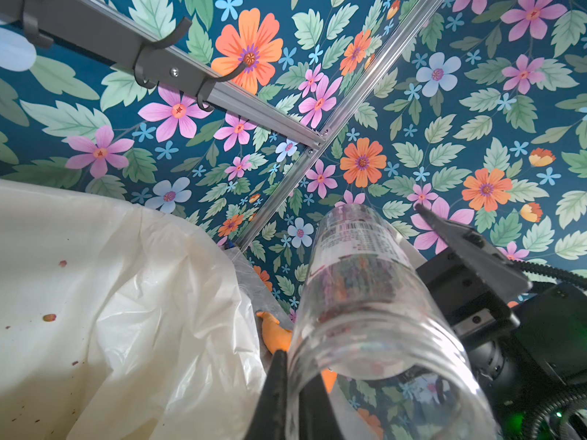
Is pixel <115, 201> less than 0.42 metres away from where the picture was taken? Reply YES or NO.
YES

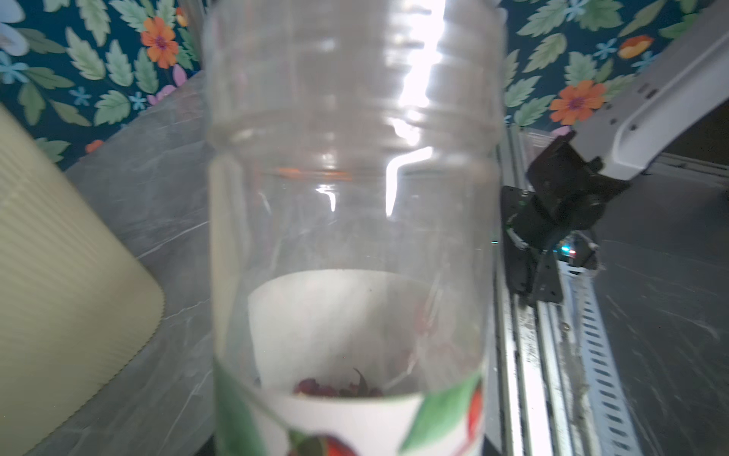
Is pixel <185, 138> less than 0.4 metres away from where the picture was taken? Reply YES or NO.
NO

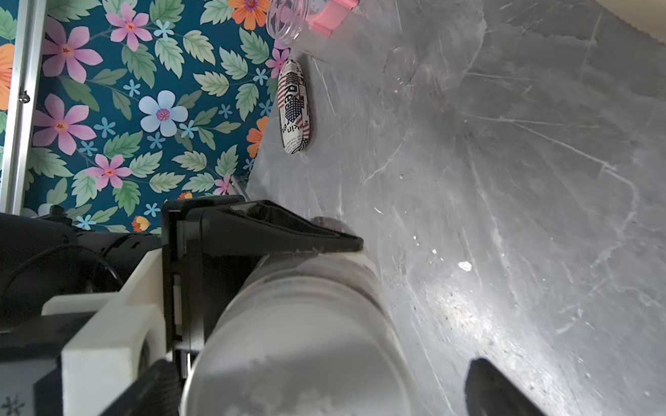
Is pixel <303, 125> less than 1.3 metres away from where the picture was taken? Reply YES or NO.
YES

